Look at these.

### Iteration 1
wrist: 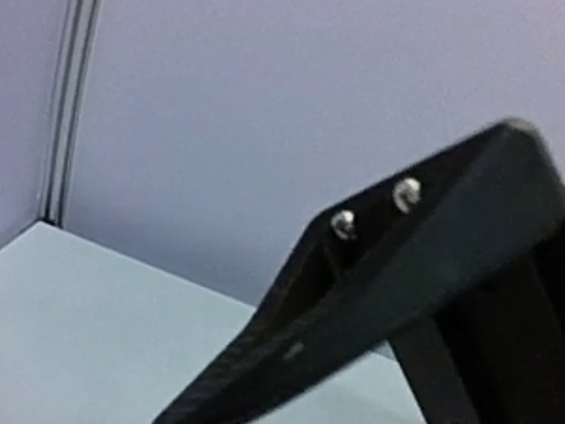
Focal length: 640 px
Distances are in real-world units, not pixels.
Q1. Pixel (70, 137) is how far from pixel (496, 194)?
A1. 32.7 inches


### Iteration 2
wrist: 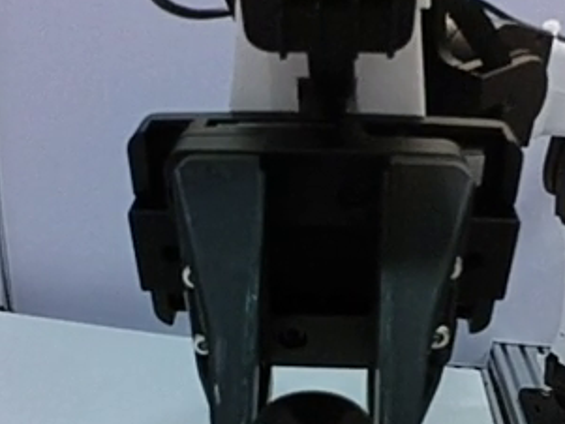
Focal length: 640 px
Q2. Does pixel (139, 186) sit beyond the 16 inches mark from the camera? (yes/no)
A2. No

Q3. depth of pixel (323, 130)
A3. 6.0 inches

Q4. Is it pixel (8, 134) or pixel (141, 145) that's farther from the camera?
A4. Pixel (8, 134)


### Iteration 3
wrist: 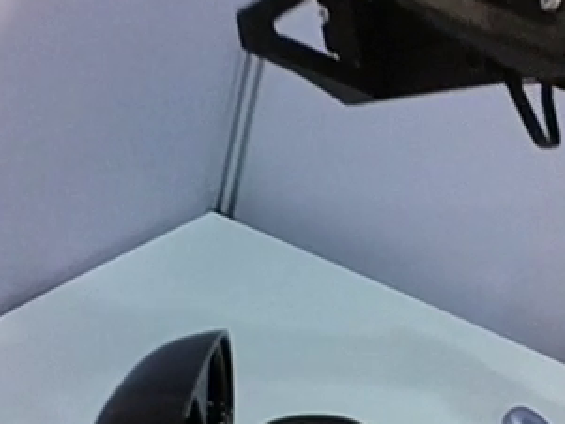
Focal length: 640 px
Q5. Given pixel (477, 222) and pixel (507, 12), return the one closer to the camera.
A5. Pixel (507, 12)

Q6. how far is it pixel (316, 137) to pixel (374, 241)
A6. 6.8 inches

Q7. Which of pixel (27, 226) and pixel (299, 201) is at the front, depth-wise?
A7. Pixel (27, 226)

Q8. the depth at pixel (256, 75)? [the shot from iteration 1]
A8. 30.6 inches

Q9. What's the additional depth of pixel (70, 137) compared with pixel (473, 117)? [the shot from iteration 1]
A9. 5.0 inches

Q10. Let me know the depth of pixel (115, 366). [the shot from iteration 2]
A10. 30.0 inches

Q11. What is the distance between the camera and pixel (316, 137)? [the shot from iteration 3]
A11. 36.7 inches

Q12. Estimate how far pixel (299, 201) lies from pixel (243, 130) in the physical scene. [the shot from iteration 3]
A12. 5.5 inches

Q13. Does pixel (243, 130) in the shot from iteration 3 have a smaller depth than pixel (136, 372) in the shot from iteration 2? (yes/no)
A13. No

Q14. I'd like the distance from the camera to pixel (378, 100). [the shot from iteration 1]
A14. 29.6 inches

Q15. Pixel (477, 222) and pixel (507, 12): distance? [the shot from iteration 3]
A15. 27.0 inches

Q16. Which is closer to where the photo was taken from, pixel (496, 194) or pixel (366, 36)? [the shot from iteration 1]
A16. Pixel (496, 194)

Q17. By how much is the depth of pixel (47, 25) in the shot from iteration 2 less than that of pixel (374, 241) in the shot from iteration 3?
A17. 6.6 inches

